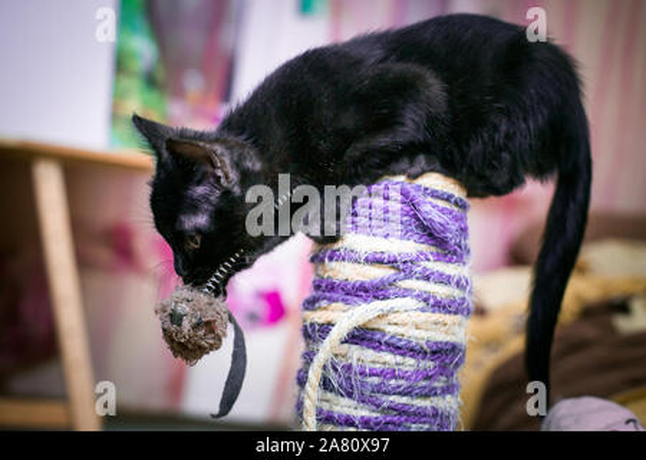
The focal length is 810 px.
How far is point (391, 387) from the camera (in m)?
0.484
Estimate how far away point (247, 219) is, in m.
0.498
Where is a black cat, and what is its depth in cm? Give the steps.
Position in the image: (388, 131)
Edge pixels: (160, 161), (586, 122)
Span in the image = √((586 - 160)² + (161 - 122)²) = 428 px
Real span ≈ 27.0 cm
Distance from the camera = focal length × real span / span in the image = 810 × 27.0 / 428 = 51.1 cm
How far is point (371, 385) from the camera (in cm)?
48.4
